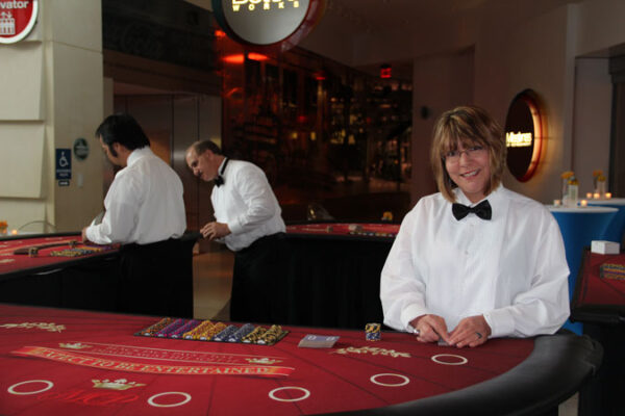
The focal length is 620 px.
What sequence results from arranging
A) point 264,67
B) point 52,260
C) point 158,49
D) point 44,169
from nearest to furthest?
point 52,260, point 44,169, point 158,49, point 264,67

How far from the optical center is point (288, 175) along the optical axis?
476 inches

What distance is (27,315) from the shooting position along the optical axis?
87.4 inches

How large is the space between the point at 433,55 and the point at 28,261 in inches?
459

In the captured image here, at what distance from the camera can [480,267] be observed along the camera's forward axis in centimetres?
196

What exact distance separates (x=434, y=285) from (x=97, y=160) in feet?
16.9

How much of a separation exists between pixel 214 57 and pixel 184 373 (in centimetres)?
894

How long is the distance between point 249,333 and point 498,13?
10478 millimetres

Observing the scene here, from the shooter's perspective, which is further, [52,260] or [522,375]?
[52,260]

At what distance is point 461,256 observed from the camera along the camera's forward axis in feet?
6.54

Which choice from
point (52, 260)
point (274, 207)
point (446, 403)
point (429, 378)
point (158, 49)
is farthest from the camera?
point (158, 49)

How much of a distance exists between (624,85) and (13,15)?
25.3ft

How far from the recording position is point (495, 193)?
6.57 feet

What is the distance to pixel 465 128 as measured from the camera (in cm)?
190

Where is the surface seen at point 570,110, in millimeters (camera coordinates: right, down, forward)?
(3660, -1383, 8828)

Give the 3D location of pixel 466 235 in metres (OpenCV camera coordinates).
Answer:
(0.49, 0.09, 2.00)

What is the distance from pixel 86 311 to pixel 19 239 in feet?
9.53

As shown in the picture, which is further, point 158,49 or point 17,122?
point 158,49

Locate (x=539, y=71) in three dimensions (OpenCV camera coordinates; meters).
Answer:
(3.46, -2.09, 9.51)

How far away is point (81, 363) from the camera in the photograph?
1.63 metres

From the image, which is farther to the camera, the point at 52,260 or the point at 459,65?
the point at 459,65

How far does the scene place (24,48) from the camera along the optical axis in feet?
19.3

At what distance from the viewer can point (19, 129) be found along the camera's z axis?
5945 millimetres
